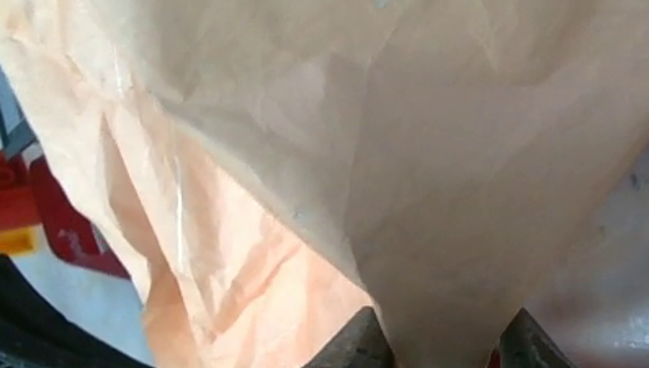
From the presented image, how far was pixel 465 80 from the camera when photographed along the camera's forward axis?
3.76 inches

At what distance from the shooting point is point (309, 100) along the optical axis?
3.79 inches

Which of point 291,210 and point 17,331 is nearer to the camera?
point 291,210

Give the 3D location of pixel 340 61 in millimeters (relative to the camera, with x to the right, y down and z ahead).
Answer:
(3, -16, 93)

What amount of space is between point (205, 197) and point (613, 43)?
0.477ft

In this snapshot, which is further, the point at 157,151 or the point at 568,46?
the point at 157,151

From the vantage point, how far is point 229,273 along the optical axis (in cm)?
22.8

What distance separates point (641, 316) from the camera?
154mm

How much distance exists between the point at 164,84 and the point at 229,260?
0.136m

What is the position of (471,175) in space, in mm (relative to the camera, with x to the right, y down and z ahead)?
(22, -1, 105)

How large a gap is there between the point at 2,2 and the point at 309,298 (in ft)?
0.382

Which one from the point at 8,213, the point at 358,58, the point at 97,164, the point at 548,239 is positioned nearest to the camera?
the point at 358,58

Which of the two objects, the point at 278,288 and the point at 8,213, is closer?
the point at 278,288

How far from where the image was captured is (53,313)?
0.354 meters

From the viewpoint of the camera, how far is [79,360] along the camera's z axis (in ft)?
1.086

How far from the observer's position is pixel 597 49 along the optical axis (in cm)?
9.7

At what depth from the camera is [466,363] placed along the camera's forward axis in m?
0.137

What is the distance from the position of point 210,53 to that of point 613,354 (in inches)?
4.84

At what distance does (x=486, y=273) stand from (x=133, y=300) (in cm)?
34.3

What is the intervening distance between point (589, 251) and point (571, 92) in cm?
7.6

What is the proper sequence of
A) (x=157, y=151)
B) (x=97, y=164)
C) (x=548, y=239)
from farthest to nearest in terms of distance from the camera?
(x=97, y=164), (x=157, y=151), (x=548, y=239)

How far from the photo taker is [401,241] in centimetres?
10.9

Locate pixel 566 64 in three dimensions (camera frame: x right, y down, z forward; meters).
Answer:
(0.034, -0.017, 0.097)
